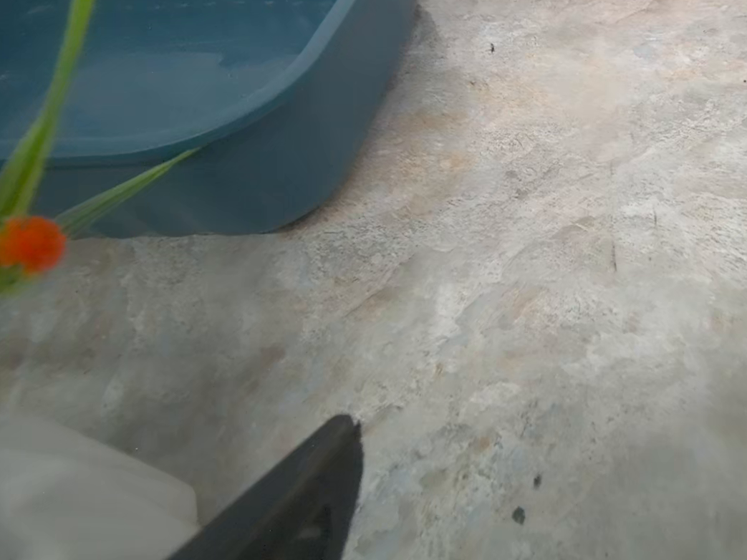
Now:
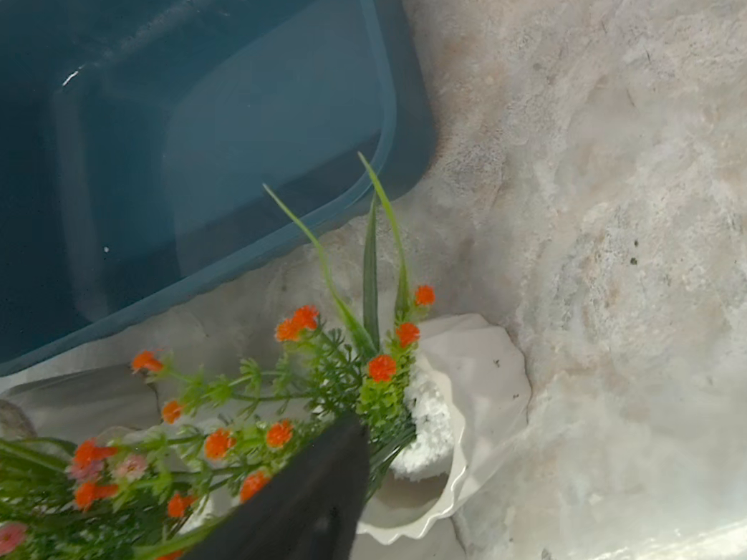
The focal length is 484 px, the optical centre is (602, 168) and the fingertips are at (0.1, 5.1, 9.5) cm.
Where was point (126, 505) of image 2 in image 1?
out of view
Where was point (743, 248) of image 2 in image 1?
out of view
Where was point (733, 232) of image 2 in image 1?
[714, 539]
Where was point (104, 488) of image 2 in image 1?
out of view
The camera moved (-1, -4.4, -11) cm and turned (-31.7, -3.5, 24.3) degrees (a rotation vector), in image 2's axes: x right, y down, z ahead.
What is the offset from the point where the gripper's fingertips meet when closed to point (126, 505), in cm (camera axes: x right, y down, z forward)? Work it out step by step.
In image 1: out of view, so can't triangulate
Depth ≈ 21.1 cm
Right of the camera ≈ -20.8 cm
Down from the camera ≈ 13.8 cm
Offset = (right, down, depth) − fingertips = (-20.8, 13.8, 21.1) − (0.1, 5.1, 9.5) = (-20.9, 8.7, 11.6) cm
Between the fingers? no
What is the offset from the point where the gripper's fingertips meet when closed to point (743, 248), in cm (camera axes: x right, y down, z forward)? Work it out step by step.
In image 1: out of view, so can't triangulate
Depth ≈ 28.5 cm
Right of the camera ≈ 8.3 cm
Down from the camera ≈ 4.4 cm
Offset = (right, down, depth) − fingertips = (8.3, 4.4, 28.5) − (0.1, 5.1, 9.5) = (8.2, -0.7, 19.0) cm
Between the fingers? no
